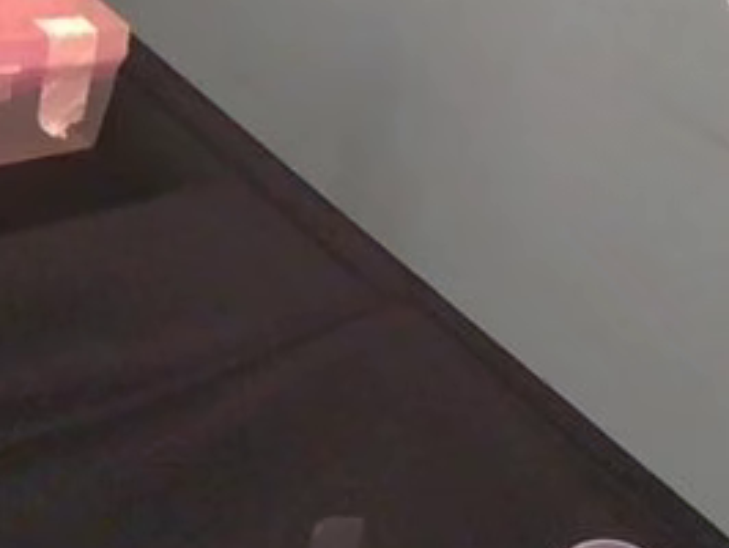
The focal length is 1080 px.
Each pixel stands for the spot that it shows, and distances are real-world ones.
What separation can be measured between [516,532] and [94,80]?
219 mm

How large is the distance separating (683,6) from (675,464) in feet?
1.148

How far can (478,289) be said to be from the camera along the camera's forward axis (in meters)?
0.897

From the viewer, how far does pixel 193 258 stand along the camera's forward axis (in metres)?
0.403

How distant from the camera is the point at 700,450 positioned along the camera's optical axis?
801 millimetres

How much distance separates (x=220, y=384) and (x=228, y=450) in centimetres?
2.7

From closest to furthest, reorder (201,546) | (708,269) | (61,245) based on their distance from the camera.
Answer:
(201,546)
(61,245)
(708,269)

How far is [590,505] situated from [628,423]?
0.486 m

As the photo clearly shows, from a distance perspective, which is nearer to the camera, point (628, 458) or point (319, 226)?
point (628, 458)

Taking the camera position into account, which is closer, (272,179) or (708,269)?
(272,179)

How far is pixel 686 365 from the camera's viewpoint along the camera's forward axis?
78.5cm

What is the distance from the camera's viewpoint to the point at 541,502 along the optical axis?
14.31 inches

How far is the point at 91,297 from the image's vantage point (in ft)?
1.221

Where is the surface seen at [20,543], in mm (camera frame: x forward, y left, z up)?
(297, 85, -67)

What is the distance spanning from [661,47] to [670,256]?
0.152 metres

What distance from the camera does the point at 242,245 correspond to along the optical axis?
41.9cm

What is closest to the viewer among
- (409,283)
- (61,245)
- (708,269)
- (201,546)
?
(201,546)

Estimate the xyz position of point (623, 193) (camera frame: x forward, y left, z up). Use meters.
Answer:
(0.775, -0.190, 0.059)

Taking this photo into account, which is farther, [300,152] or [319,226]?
[300,152]

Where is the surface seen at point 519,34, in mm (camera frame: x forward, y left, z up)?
(794, -116, 180)

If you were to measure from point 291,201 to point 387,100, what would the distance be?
464mm

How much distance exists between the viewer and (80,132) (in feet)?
1.385

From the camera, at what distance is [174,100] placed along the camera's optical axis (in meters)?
0.478
